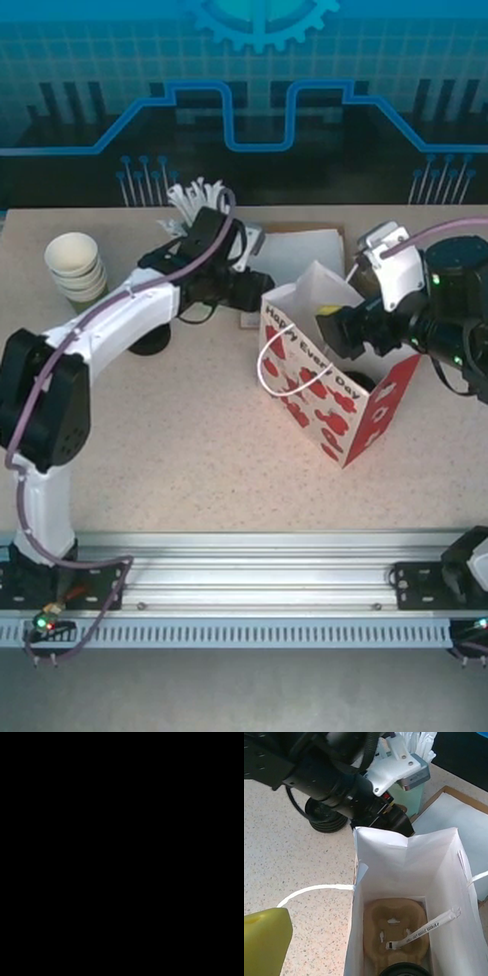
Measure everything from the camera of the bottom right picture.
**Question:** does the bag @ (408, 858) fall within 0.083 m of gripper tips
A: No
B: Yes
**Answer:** A

